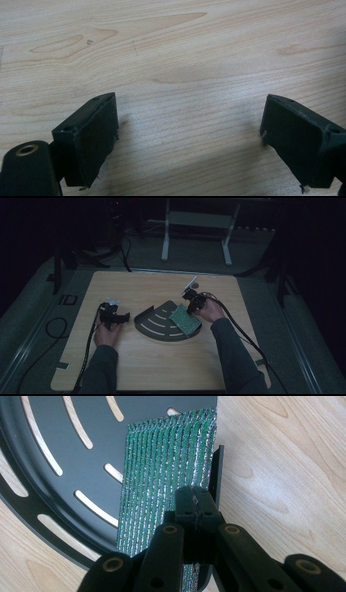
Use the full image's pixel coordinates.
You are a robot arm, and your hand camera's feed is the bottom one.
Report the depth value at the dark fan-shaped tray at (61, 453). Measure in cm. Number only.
17.3
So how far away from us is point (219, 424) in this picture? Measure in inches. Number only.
6.7
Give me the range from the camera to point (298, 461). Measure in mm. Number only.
171
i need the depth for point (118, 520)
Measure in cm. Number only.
17.3
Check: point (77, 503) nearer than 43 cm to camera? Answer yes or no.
yes
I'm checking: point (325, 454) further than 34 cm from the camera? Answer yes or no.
no
